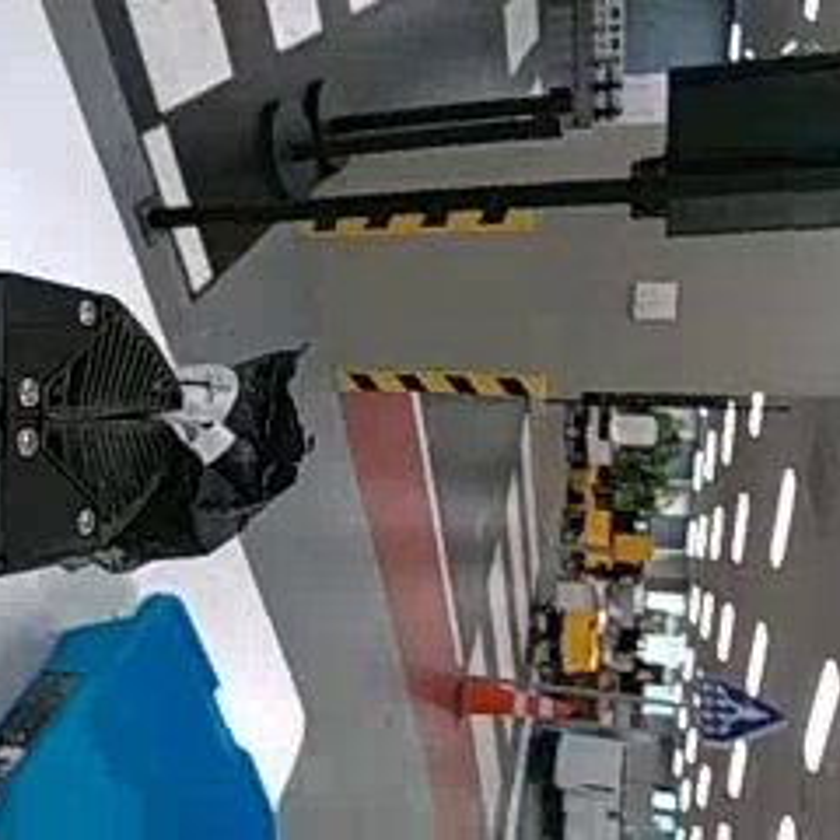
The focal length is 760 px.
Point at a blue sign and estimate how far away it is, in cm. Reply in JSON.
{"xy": [740, 715], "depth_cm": 433.9}
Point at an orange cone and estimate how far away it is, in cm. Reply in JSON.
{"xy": [491, 698], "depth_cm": 484.8}
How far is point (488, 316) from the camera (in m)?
2.557
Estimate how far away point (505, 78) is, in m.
6.108
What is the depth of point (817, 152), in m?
1.390
